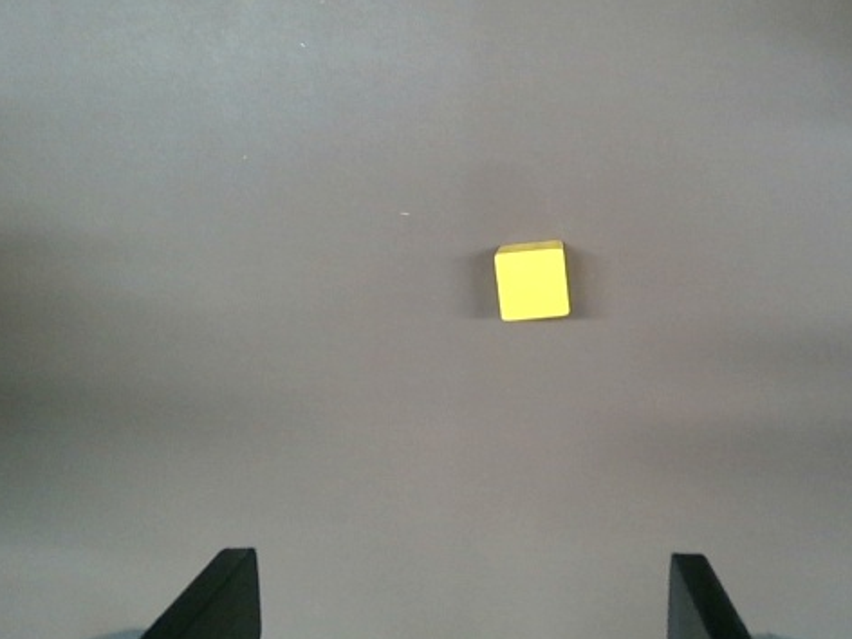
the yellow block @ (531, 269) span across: 4.9 centimetres
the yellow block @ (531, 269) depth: 50.2 centimetres
